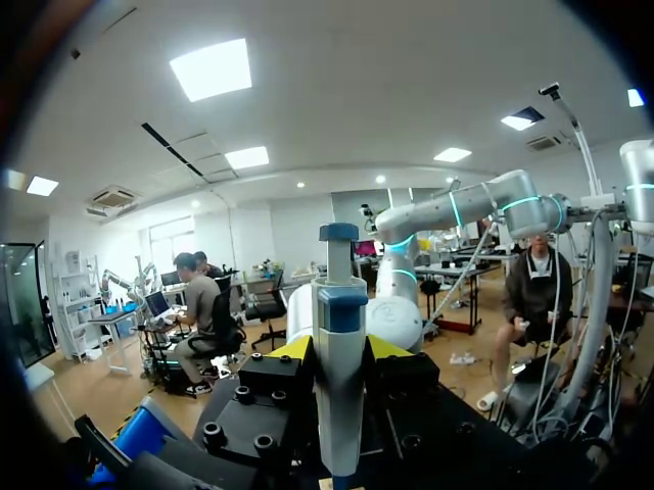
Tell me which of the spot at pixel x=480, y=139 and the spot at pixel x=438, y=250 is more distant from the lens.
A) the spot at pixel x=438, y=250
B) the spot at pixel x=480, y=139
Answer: A
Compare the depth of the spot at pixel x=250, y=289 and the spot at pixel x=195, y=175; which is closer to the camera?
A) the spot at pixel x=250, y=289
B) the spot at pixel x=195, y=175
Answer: B
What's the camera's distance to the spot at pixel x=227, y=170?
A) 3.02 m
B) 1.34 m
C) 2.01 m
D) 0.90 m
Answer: A
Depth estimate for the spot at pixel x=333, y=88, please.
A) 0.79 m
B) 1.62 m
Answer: B
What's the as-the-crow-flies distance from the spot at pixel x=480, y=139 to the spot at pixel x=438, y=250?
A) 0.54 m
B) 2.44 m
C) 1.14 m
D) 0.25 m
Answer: B
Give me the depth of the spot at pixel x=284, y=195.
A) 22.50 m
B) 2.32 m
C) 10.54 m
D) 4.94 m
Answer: D
